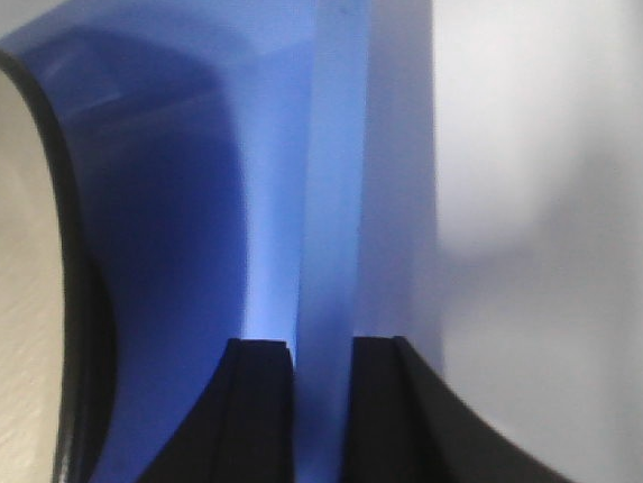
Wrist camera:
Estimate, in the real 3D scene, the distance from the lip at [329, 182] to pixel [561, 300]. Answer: A string stretched from the lip at [329, 182] to pixel [561, 300] would measure 8.0 cm.
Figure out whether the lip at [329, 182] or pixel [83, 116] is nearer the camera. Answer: Of the two, pixel [83, 116] and the lip at [329, 182], the one nearest the camera is the lip at [329, 182].
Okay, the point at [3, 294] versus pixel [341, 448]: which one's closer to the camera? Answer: Of the point at [3, 294] and pixel [341, 448], nearest the camera position is pixel [341, 448].
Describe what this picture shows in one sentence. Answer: A blurry close-up shows dark gripper fingers on either side of a blue raised edge, with a pale, curved, dark-rimmed object on the left and a light grey surface on the right.
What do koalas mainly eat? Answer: Koalas mainly eat eucalyptus leaves.
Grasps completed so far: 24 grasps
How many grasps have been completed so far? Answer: 24 grasps
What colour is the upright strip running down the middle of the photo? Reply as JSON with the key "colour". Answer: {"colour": "blue"}
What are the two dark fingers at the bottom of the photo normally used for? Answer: They are normally used to grip and hold things.
